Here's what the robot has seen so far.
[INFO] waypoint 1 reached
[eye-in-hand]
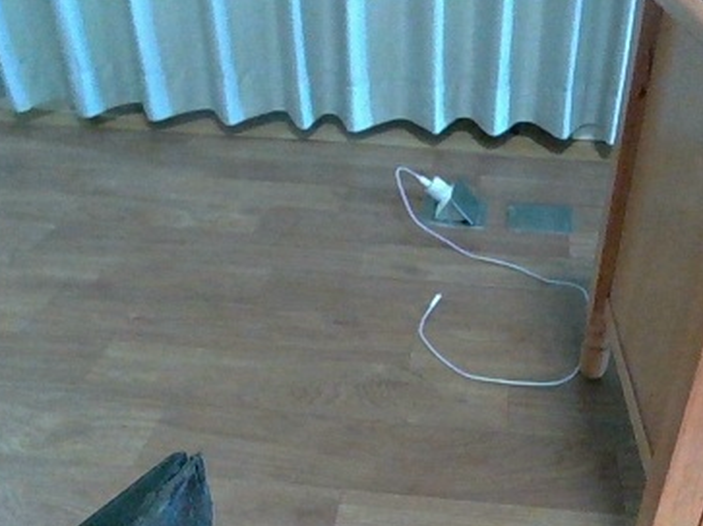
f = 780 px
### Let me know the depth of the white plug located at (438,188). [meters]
It's about 1.41m away.

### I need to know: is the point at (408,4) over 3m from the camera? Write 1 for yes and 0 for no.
0

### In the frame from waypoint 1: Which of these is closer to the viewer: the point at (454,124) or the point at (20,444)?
Pretty sure it's the point at (20,444).

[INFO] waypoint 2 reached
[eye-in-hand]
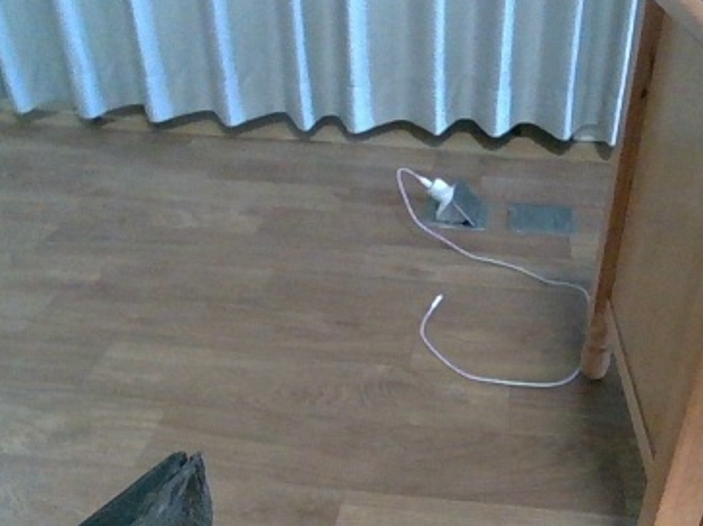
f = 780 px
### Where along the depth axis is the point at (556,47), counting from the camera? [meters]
The camera is 1.57m from the point at (556,47).

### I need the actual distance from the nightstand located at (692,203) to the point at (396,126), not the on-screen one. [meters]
They're about 1.26m apart.

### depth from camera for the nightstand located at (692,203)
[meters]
0.55m, roughly.

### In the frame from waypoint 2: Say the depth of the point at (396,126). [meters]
About 1.77m.

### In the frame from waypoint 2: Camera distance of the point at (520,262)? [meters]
That's 1.26m.

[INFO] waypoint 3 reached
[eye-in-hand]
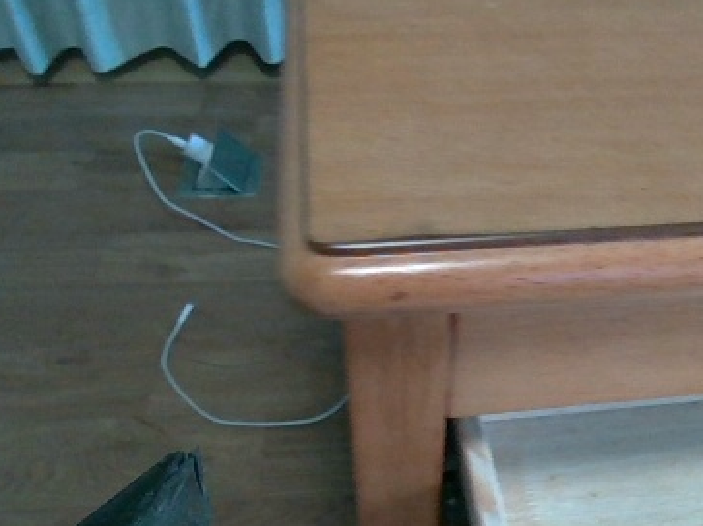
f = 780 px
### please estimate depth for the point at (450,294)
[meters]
Estimated at 0.24m.

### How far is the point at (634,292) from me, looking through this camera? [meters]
I'd estimate 0.24m.

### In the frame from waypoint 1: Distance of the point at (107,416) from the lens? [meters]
The depth is 0.95m.

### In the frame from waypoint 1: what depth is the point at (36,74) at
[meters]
It's 1.78m away.

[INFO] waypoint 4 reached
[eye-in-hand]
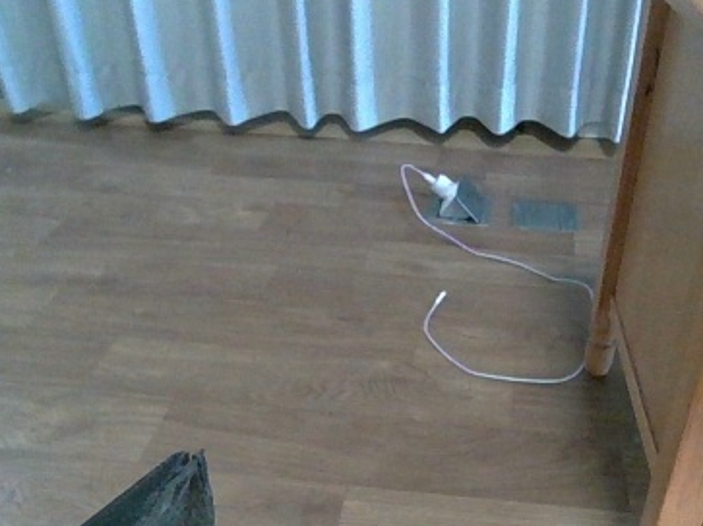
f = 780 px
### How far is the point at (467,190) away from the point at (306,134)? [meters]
0.46m

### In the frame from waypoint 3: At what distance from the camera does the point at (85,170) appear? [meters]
Somewhere near 1.23m.

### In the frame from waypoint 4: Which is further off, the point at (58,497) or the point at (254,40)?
The point at (254,40) lies farther out.

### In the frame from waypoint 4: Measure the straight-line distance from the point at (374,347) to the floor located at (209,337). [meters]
0.23m

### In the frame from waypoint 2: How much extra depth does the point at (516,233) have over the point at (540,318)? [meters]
Approximately 0.24m.

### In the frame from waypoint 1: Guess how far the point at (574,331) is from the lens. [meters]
1.07m or so.

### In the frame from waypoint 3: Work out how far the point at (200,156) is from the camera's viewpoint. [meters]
It's about 1.20m away.

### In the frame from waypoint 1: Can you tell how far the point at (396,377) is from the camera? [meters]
Around 0.99m.

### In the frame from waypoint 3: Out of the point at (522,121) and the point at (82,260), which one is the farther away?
The point at (82,260), I'd say.

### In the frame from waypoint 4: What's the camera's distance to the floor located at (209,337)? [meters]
That's 1.08m.

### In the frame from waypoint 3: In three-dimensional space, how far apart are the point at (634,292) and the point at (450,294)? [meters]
0.06m

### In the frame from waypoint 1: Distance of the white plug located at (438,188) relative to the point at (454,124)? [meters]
About 0.39m, straight-line.

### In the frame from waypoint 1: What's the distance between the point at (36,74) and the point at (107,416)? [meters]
Straight line: 1.09m.

